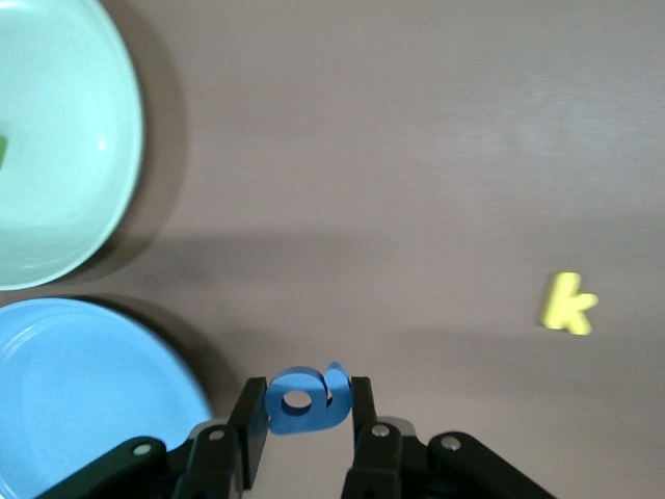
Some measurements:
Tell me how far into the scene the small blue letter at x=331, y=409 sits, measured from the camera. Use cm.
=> 14.6
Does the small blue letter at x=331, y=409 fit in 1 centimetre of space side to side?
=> no
